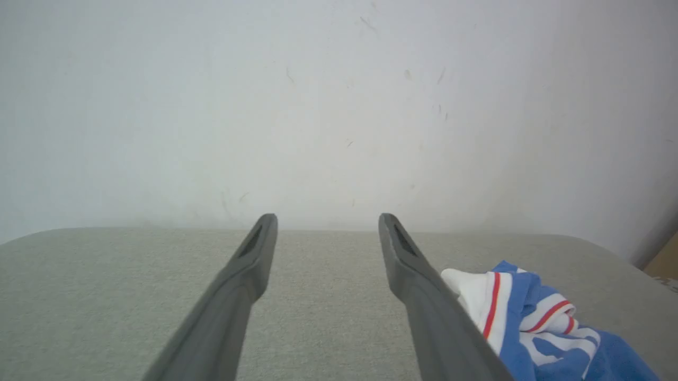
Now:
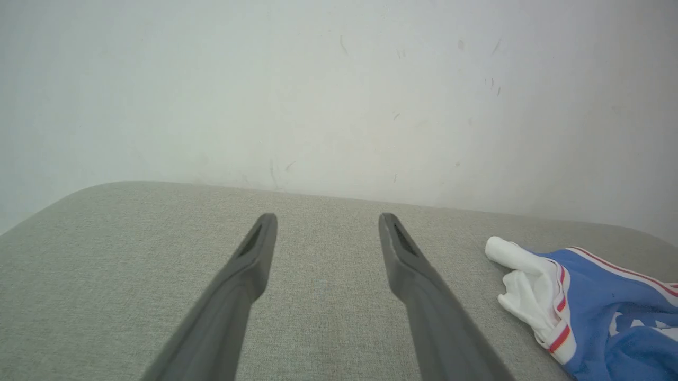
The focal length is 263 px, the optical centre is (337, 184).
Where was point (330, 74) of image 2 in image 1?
[280, 104]
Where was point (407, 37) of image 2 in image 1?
[355, 67]
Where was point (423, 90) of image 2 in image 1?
[374, 117]
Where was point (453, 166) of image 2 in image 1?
[408, 187]
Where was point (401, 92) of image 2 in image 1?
[353, 120]
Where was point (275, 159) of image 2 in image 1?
[227, 191]
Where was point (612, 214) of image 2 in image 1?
[555, 220]
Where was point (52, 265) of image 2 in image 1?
out of view
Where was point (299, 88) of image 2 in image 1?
[247, 119]
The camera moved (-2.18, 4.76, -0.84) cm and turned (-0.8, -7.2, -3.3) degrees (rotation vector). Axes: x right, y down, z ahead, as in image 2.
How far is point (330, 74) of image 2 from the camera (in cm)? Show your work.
Match in image 1: (280, 104)
Lens distortion: small
Corrected for the turn = (280, 104) rotated by (0.8, 7.2, 3.3) degrees = (318, 99)
Shift in y = 99 - 74 = 25 px
Pixels from centre = 99 - 184 = -85 px
Depth = (focal length * move down - pixels from centre * move ahead) / shift = (263 * 4.76 - (-85) * (-0.84)) / 25 = (1251.88 - 71.4) / 25 = 1180.48 / 25 = 47.2 cm
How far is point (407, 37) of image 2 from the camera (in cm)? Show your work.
Match in image 1: (355, 67)
Lens distortion: small
Corrected for the turn = (355, 67) rotated by (0.8, 7.2, 3.3) degrees = (396, 63)
Shift in y = 63 - 37 = 26 px
Pixels from centre = 63 - 184 = -121 px
Depth = (focal length * move down - pixels from centre * move ahead) / shift = (263 * 4.76 - (-121) * (-0.84)) / 26 = (1251.88 - 101.64) / 26 = 1150.24 / 26 = 44.2 cm
